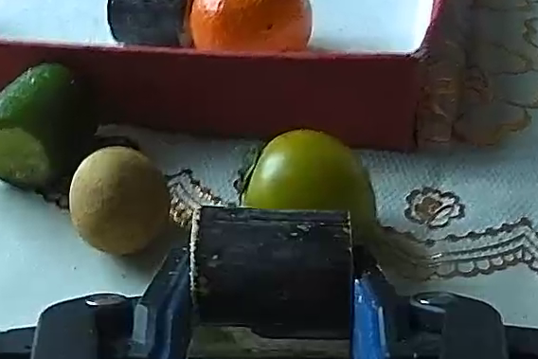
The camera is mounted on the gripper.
the yellow-green fruit at (119, 194) width (real)	3 centimetres
straight-line distance the small orange at (245, 7) to the yellow-green fruit at (119, 194)	9 centimetres
deeper of the yellow-green fruit at (119, 194) and the red box	the red box
the small orange at (245, 7) depth (from camera)	24 centimetres
